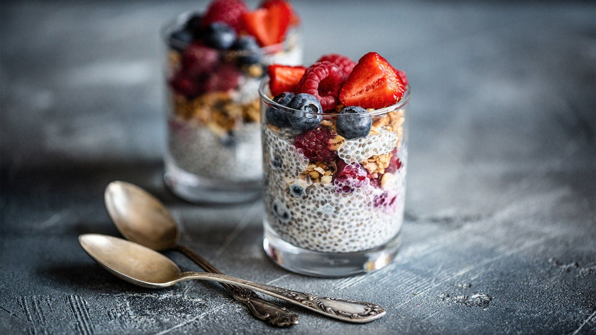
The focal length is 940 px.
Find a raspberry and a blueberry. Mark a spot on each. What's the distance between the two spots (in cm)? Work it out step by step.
Raspberry: pixel (322, 84), depth: about 41.3 cm
Blueberry: pixel (305, 112), depth: about 39.5 cm
Offset in the image plane: about 1.6 cm
Depth offset = 41.3 - 39.5 = 1.8 cm
Straight-line distance = sqrt(offset in the image plane^2 + depth offset^2) = sqrt(1.6^2 + 1.8^2) = 2.4 cm
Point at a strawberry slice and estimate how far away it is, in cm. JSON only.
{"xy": [372, 84], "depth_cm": 40.0}
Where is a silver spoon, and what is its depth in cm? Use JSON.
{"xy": [169, 274], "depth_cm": 41.5}
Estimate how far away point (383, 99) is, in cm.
40.2
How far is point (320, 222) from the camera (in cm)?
41.6
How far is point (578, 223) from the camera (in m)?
0.47
